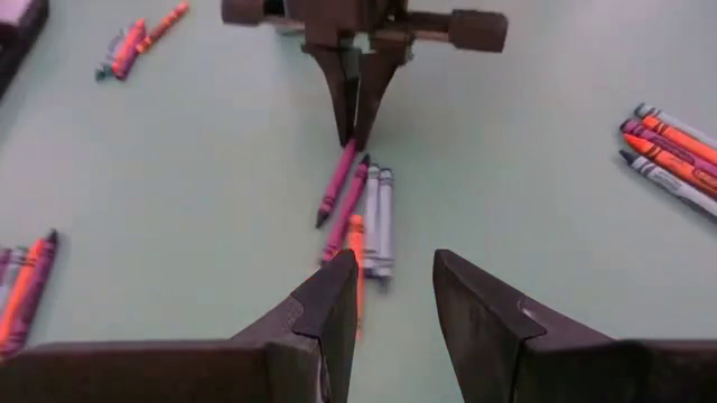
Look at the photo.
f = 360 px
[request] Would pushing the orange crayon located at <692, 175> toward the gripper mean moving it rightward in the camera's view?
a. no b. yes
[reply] a
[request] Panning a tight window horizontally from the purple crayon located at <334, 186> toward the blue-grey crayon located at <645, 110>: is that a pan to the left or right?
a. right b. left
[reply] a
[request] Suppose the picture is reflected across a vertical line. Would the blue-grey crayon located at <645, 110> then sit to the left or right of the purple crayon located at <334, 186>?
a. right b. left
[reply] b
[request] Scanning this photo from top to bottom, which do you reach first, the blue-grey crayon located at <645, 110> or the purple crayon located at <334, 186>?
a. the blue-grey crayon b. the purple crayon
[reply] a
